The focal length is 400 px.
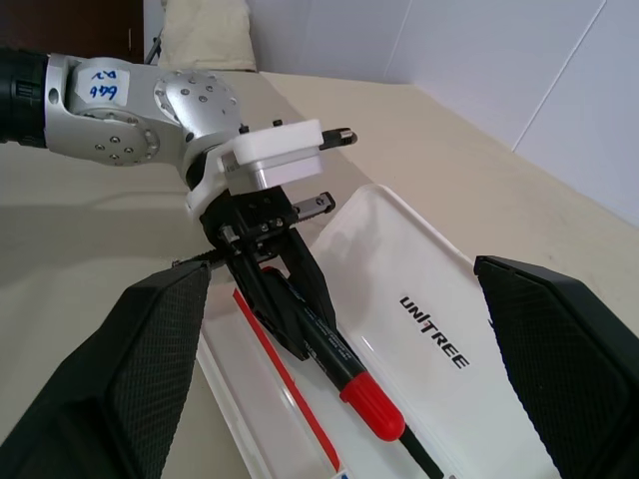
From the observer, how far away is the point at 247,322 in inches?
10.61

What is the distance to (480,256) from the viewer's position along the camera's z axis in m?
0.103

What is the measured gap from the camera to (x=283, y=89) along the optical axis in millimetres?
674

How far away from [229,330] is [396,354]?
11.2 cm

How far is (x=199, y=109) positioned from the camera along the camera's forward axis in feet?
0.815

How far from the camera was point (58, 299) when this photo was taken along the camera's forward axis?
0.824 feet

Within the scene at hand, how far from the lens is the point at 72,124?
0.758 feet

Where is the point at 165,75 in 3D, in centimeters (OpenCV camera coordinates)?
(-9.4, -10.4, 25.0)

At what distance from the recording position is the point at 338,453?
219 millimetres

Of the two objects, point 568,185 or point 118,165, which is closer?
point 118,165

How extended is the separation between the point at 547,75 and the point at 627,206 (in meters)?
0.268

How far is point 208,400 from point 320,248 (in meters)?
0.130

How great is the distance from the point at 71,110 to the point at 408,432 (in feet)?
0.896

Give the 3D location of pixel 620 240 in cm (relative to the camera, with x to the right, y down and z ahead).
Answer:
(44.6, 0.4, 56.5)

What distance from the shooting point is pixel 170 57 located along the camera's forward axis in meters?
1.090

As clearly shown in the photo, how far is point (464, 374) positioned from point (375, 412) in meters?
0.074

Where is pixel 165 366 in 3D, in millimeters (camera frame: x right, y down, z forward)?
(-28, 24, 74)

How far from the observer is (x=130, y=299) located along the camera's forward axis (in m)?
0.074

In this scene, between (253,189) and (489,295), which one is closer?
(489,295)

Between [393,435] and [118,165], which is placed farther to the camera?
[118,165]

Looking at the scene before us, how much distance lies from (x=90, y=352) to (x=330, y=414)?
20.0 cm

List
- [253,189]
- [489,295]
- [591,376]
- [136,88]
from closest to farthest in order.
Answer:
[591,376]
[489,295]
[253,189]
[136,88]

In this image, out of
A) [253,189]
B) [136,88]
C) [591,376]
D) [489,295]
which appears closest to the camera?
[591,376]
